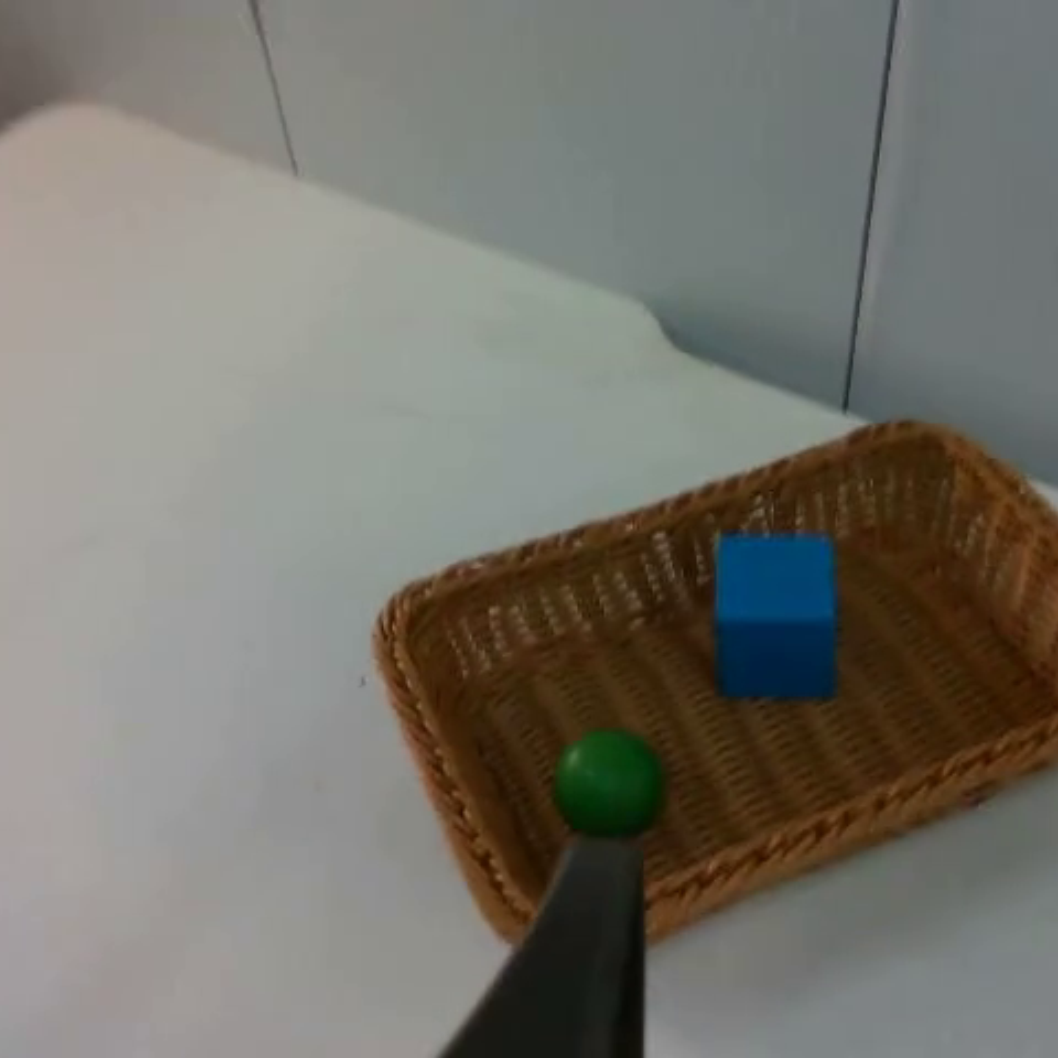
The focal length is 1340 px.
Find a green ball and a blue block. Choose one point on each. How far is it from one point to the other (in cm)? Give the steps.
Green ball: pixel (607, 772), depth ≈ 52.7 cm
Blue block: pixel (779, 616), depth ≈ 56.1 cm
Offset across the image ≈ 9.3 cm
Depth offset = 56.1 - 52.7 = 3.4 cm
Straight-line distance = √(offset across the image² + depth offset²) = √(9.3² + 3.4²) = 9.9 cm
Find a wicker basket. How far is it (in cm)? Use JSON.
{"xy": [999, 649], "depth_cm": 61.3}
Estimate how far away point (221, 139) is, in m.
0.933
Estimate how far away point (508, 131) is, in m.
0.786
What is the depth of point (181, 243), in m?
0.881
